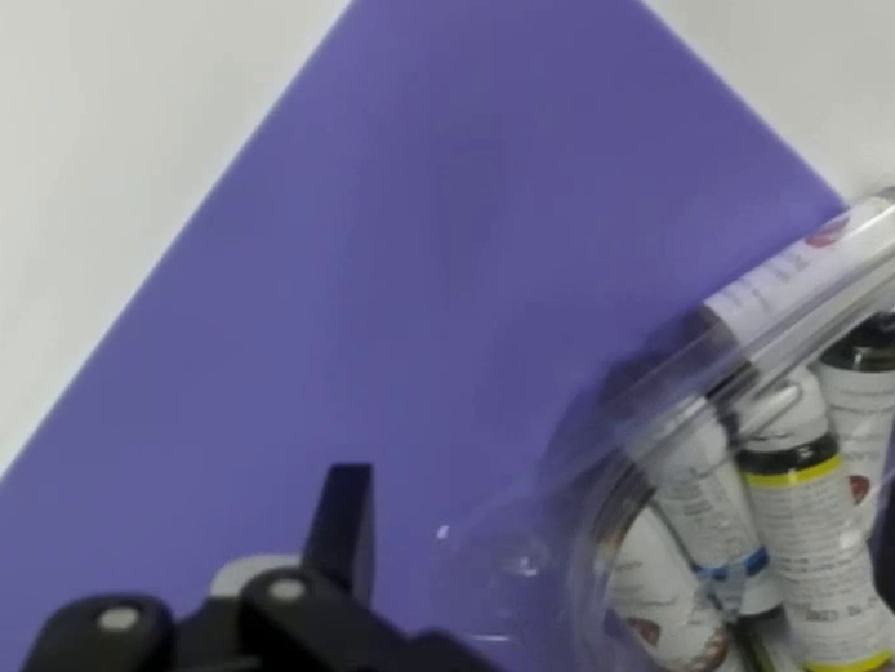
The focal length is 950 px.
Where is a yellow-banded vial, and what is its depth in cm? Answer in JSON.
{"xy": [791, 461], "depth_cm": 23.2}
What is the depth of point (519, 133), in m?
0.22
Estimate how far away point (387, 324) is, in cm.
23.2
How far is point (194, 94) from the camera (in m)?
0.20
